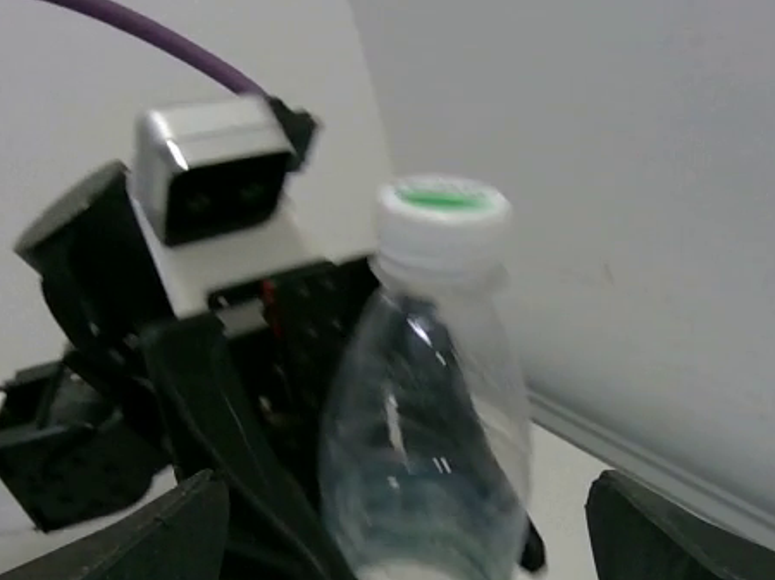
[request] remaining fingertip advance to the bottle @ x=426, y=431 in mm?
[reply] Around 35 mm.
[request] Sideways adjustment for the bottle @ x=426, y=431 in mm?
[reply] Right: 5 mm.
